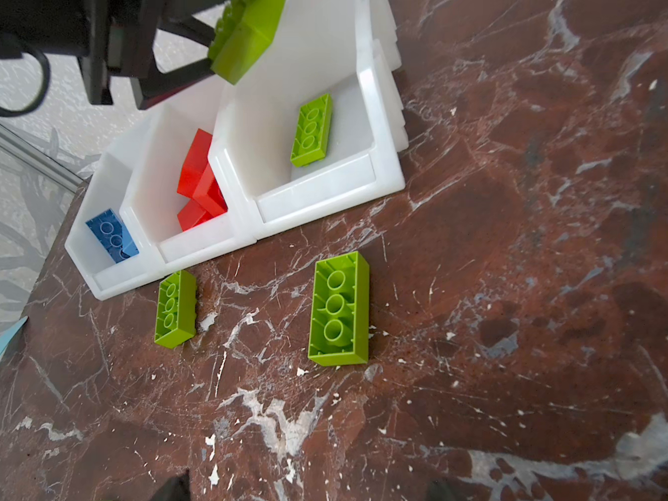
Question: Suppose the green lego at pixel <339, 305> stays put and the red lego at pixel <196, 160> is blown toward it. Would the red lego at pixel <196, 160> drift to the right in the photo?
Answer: yes

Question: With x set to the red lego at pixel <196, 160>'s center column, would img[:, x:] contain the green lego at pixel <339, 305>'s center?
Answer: yes

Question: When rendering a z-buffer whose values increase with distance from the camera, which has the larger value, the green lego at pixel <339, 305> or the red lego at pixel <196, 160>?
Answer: the red lego

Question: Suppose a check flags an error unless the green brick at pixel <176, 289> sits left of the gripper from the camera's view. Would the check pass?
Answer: yes

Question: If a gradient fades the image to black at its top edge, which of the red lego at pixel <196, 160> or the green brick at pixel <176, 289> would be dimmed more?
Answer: the red lego

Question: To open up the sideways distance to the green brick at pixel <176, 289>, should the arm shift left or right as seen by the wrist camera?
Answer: right

